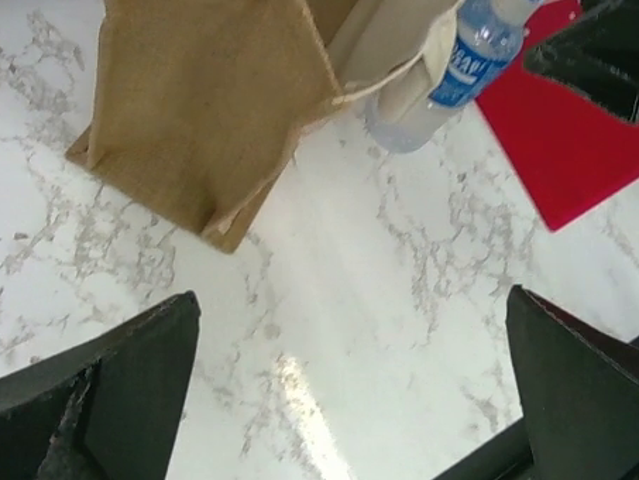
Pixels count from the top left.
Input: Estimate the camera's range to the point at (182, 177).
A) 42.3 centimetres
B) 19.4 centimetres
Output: A)
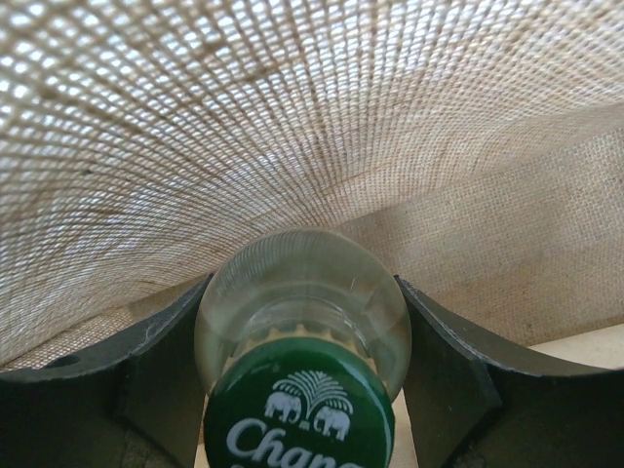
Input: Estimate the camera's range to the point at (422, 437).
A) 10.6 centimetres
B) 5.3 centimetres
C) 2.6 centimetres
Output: A)
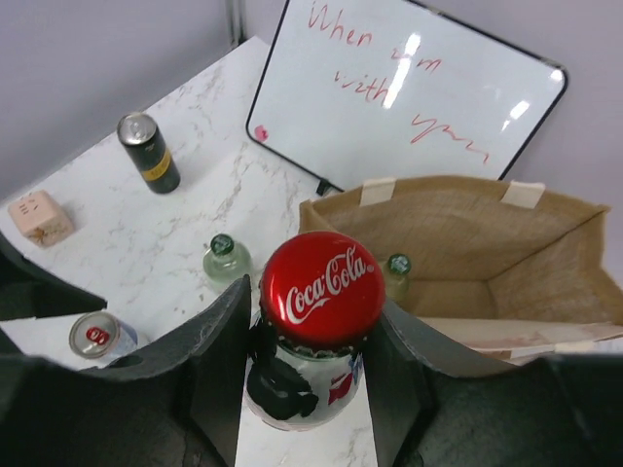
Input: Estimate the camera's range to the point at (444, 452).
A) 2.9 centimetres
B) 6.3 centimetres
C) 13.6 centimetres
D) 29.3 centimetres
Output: B)
